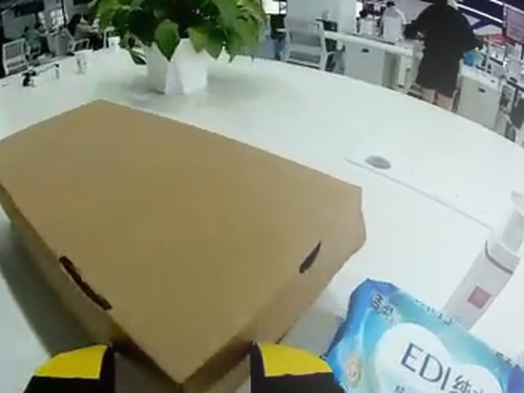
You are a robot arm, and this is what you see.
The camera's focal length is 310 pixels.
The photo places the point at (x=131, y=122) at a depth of 9.7 inches.
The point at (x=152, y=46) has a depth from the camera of 22.4 inches.
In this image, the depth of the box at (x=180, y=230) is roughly 5.4 inches.
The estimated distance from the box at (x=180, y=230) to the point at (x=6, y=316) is 6.8 inches.
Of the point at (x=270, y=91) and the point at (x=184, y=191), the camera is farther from the point at (x=270, y=91).
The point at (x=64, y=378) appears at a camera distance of 2.7 inches.
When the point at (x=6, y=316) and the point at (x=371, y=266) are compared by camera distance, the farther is the point at (x=371, y=266).
